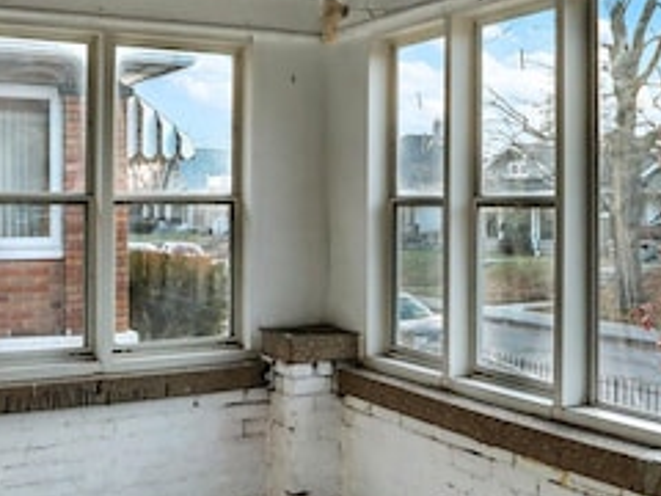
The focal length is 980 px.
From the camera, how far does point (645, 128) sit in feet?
10.9

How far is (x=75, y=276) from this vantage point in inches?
188

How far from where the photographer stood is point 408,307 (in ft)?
15.5

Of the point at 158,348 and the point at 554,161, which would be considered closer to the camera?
the point at 554,161

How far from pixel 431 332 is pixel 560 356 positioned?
1044 millimetres

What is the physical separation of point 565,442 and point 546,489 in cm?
25

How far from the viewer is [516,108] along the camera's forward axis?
3953 millimetres

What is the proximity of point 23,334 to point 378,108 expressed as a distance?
2027 millimetres

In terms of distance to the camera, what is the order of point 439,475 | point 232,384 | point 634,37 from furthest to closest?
point 232,384 > point 439,475 > point 634,37

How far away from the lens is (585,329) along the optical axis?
360 cm

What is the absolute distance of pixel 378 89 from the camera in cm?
484

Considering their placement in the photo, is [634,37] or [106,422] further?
[106,422]

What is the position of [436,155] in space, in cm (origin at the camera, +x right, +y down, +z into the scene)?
(49, -42, 446)

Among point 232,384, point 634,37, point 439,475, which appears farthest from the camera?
point 232,384

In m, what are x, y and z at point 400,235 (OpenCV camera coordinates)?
(0.35, -0.06, 4.77)

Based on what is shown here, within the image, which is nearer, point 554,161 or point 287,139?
point 554,161

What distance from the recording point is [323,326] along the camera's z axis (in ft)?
17.1

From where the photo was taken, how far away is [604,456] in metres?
3.25

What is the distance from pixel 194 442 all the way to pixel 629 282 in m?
2.46

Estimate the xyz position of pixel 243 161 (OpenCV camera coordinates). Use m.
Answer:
(-0.45, -0.45, 5.10)

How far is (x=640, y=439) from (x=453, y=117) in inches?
64.1

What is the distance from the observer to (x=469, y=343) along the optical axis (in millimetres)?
4245

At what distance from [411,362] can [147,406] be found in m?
1.31
